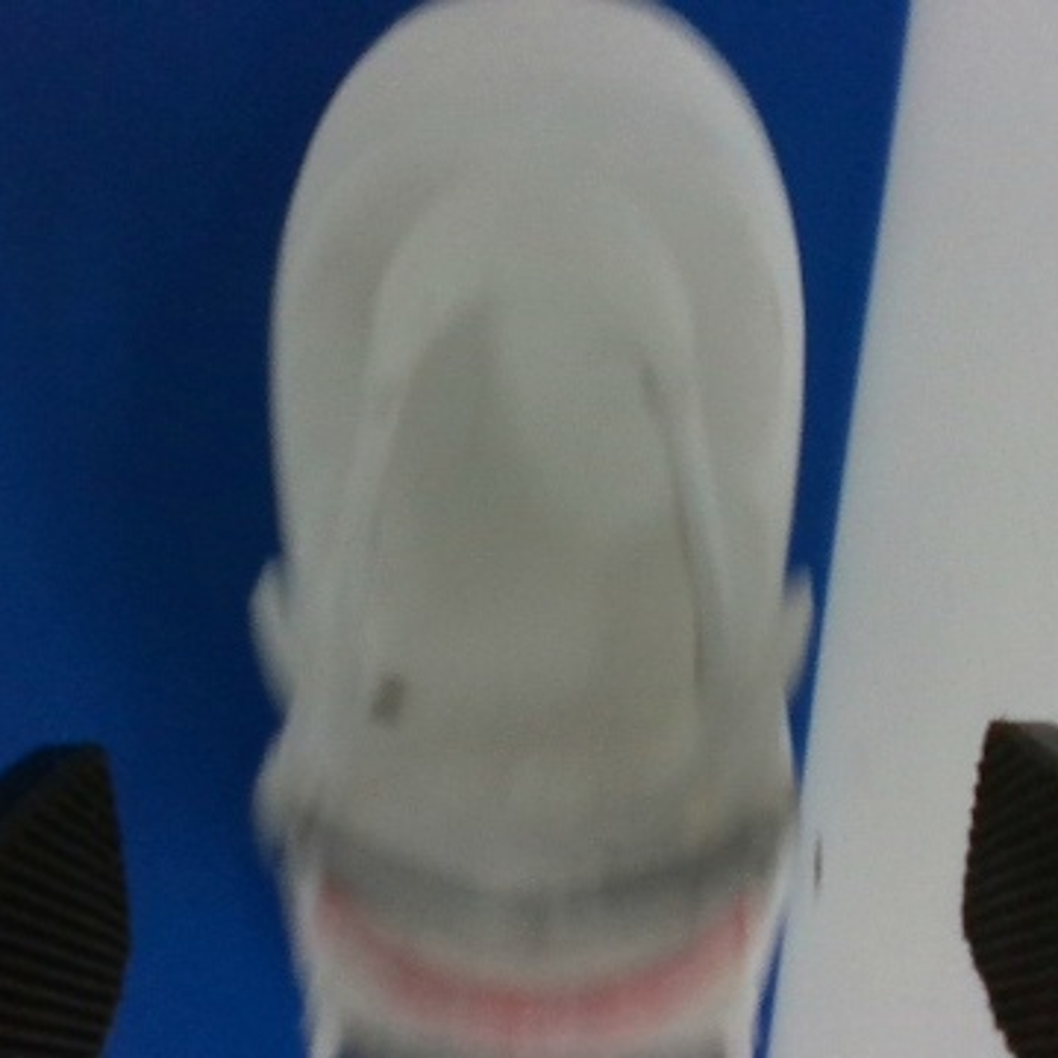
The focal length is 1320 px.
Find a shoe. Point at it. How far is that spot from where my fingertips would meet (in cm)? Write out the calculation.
Where the fingertips would meet: pixel (556, 894), depth ≈ 11.9 cm
Shoe: pixel (530, 606), depth ≈ 13.6 cm
Ahead = object depth − fingertip depth = 13.6 − 11.9 = 1.7 cm
Right of the fingertips ≈ -0.2 cm
Down from the fingertips ≈ -2.5 cm
Straight-line distance = √(ahead² + right² + down²) = √(1.7² + (-0.2)² + (-2.5)²) = 3.0 cm
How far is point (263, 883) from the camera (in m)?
0.153
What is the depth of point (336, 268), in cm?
13.0
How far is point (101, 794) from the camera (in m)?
0.117
